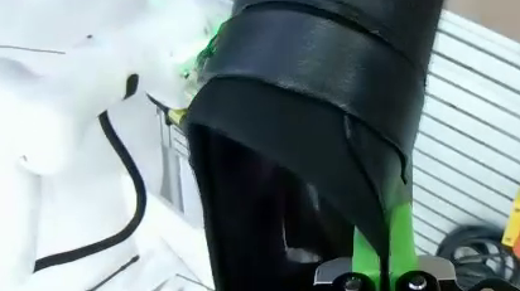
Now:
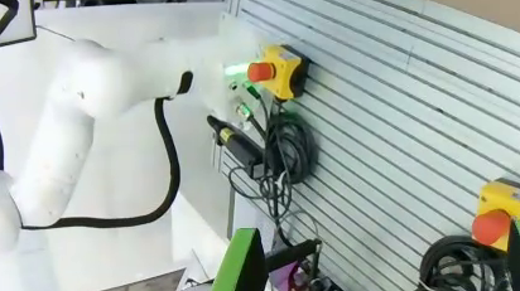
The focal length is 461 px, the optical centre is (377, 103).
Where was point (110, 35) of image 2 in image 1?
[20, 24]
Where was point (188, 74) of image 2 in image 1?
[133, 78]
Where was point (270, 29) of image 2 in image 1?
out of view
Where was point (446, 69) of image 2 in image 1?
[460, 63]
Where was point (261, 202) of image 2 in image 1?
hidden
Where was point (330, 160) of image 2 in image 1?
hidden
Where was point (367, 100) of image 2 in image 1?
hidden
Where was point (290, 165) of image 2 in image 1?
hidden
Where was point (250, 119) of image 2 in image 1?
hidden
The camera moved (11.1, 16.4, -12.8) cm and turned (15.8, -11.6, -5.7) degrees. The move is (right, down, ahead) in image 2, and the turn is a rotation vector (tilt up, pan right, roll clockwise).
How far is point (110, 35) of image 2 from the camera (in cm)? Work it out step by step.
Same point in image 1: (20, 24)
Lens distortion: too large to triangulate
Depth by eye ~ 98.9 cm
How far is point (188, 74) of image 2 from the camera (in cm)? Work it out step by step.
Same point in image 1: (133, 78)
Lens distortion: too large to triangulate
Depth by eye ~ 81.0 cm
